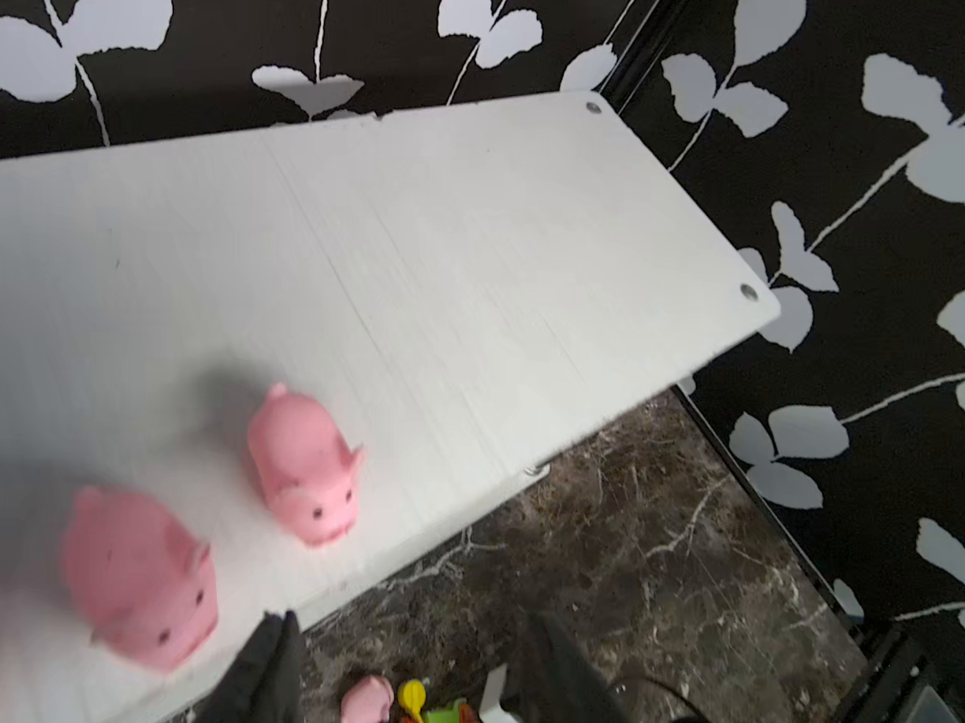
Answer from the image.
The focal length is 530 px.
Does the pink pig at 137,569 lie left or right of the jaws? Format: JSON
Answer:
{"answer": "left"}
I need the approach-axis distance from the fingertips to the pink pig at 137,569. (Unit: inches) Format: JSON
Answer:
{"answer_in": 1.4}
